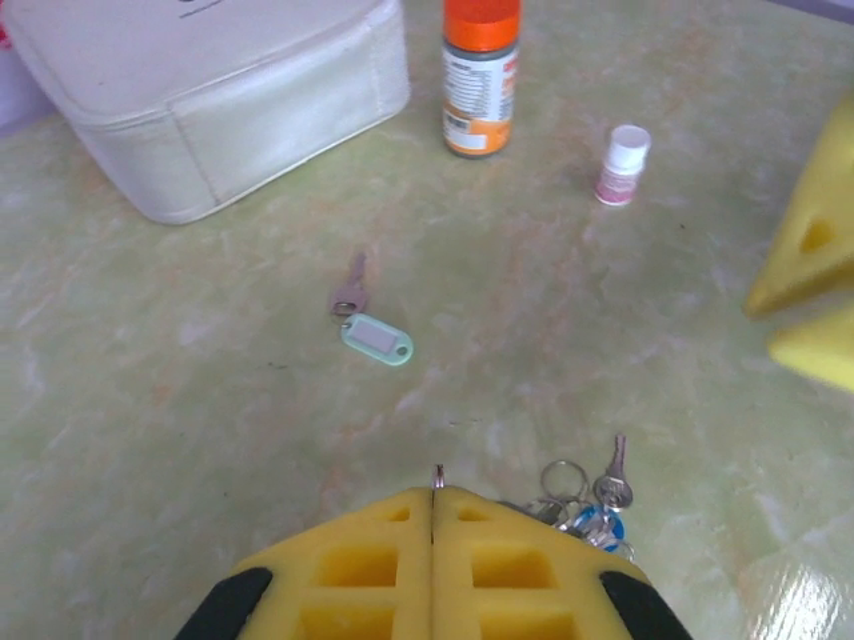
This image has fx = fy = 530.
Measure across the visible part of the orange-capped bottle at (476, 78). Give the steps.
Real size ≈ 4.9 cm
Opposite edges: (445, 78), (514, 78)
Apparent size = 514 - 445 = 69 px
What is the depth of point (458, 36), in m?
0.342
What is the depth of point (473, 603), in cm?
5.8
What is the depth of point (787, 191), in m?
0.386
